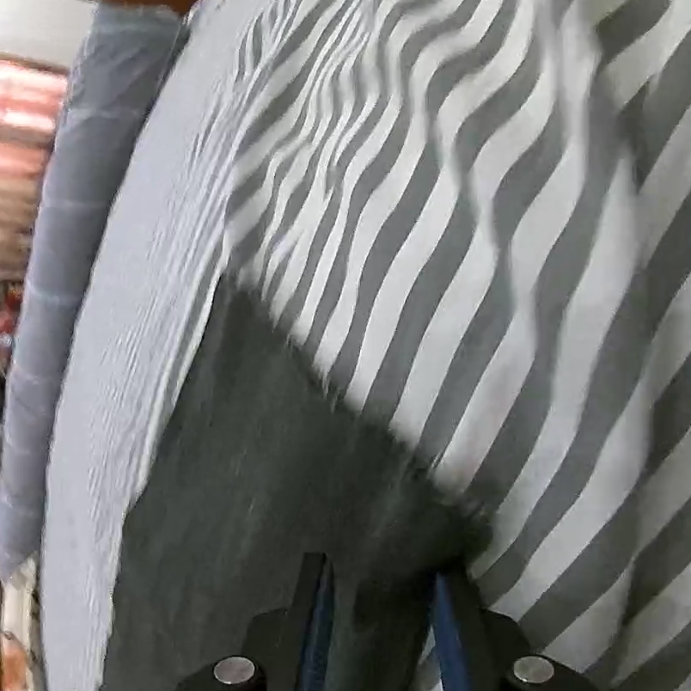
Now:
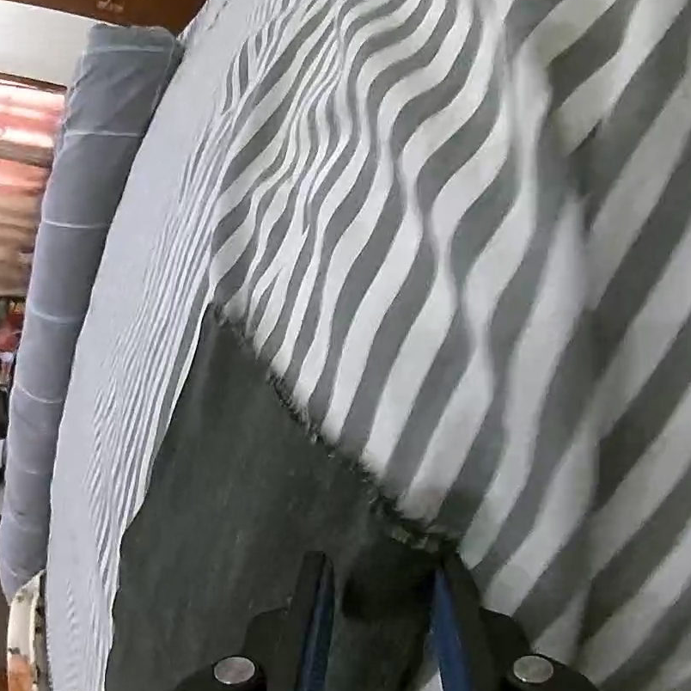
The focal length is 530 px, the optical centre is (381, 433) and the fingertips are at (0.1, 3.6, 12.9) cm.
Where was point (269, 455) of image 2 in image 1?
[286, 423]
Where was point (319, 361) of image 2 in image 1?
[343, 326]
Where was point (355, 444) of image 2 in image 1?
[382, 410]
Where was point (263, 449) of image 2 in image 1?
[279, 417]
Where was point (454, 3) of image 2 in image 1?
out of view
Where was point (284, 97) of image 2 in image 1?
[303, 64]
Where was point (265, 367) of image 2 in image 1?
[282, 335]
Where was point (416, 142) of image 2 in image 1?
[453, 101]
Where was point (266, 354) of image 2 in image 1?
[285, 322]
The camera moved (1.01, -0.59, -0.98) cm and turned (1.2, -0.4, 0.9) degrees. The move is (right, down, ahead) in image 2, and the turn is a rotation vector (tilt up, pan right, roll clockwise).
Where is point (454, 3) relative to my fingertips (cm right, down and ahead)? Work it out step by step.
Match in image 1: out of view, so can't triangulate
Depth by eye ≈ 13.4 cm
Right of the camera ≈ 2.4 cm
Down from the camera ≈ -14.5 cm
Offset = (right, down, depth) - fingertips = (2.4, -14.5, 13.4) - (0.1, 3.6, 12.9) = (2.3, -18.1, 0.5) cm
Between the fingers? no
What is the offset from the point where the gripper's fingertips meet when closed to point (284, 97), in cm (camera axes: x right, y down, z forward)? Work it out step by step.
Match in image 1: (303, 64)
Lens distortion: too large to triangulate
Depth by eye ≈ 23.5 cm
Right of the camera ≈ -5.2 cm
Down from the camera ≈ -17.7 cm
Offset = (right, down, depth) - fingertips = (-5.2, -17.7, 23.5) - (0.1, 3.6, 12.9) = (-5.3, -21.3, 10.6) cm
Between the fingers? no
